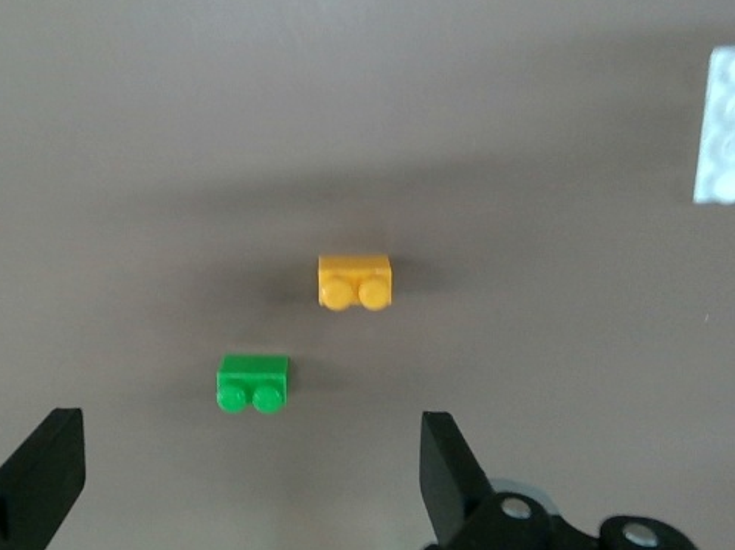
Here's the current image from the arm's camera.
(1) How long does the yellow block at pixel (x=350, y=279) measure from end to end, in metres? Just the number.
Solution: 0.062
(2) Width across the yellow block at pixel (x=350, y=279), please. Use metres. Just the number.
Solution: 0.043
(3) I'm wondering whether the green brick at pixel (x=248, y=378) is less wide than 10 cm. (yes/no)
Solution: Yes
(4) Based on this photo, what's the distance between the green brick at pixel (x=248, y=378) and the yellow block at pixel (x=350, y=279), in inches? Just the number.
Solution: 5.1
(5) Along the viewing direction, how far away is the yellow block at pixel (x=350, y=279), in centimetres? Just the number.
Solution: 49.4
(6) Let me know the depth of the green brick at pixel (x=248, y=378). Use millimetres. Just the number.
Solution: 513
